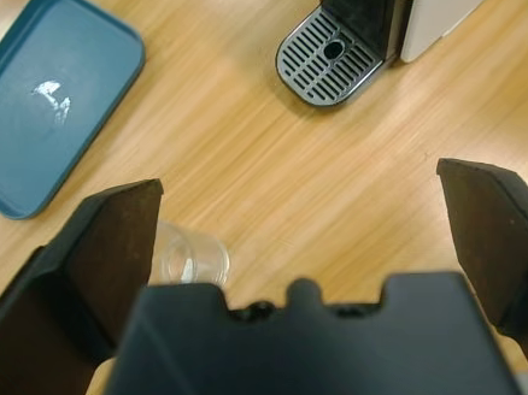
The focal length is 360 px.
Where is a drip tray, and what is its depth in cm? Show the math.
Location: (324, 62)
Opposite edges: (291, 31), (355, 92)
Span in the image = sqrt((355 - 291)^2 + (92 - 31)^2) = 88 px
Real span: about 8.4 cm
Depth = focal length * real span / span in the image = 360 * 8.4 / 88 = 34.4 cm
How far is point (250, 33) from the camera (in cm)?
36.5
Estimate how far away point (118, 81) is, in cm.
37.6
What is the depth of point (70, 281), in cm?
7.5
